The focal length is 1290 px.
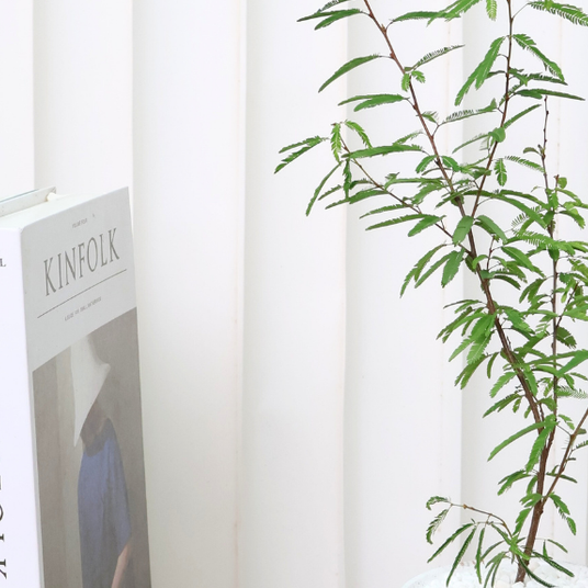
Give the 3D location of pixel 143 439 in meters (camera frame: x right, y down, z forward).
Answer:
(-0.11, 0.10, 0.93)

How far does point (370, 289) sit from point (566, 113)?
0.62ft

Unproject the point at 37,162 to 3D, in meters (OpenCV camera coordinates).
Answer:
(-0.20, -0.10, 1.02)

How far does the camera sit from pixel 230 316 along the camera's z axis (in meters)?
0.99

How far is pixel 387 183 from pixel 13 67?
503 mm

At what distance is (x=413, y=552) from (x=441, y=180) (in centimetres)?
45

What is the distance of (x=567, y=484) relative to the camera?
91 cm

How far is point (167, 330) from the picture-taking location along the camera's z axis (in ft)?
3.29

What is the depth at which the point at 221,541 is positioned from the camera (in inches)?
39.7

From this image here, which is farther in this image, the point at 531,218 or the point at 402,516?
the point at 402,516

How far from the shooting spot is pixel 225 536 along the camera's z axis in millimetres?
1007

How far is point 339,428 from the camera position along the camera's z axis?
0.97 m

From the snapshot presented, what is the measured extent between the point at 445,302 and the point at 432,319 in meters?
0.02

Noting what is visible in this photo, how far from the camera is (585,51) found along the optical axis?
0.88 m

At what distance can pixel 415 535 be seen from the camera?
3.18 feet

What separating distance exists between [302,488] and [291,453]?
28mm

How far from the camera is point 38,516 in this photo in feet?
2.13

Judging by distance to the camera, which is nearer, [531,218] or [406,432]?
[531,218]

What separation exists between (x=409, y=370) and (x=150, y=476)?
23 centimetres

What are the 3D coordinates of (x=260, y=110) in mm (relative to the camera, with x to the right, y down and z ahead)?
(-24, -135, 954)
